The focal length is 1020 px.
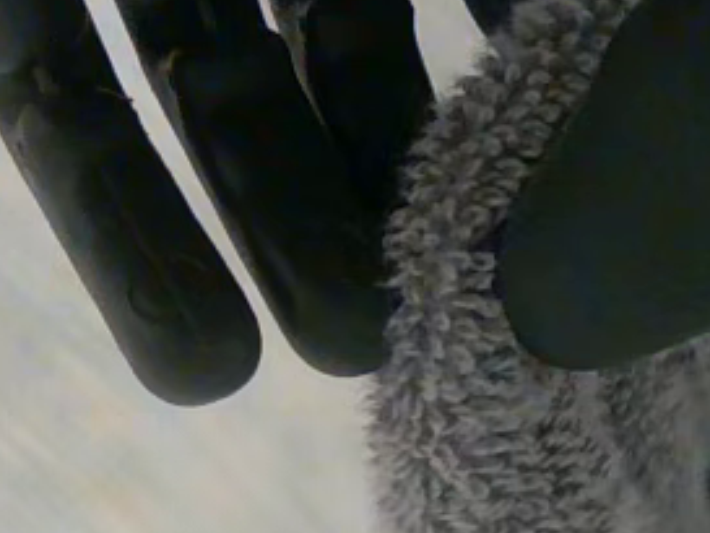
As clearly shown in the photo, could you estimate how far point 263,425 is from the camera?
2.081 feet

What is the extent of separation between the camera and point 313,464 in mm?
637

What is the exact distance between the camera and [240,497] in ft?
2.07

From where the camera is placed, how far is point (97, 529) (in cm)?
62.0

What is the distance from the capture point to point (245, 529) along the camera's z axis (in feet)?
2.07

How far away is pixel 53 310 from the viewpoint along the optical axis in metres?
0.62

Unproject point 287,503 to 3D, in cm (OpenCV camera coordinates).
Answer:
(-4.2, 14.8, 63.4)

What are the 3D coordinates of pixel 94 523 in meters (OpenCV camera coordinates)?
(-0.156, 0.156, 0.620)

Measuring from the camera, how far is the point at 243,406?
633mm

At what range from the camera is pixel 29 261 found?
2.035 feet

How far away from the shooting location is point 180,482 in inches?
24.69
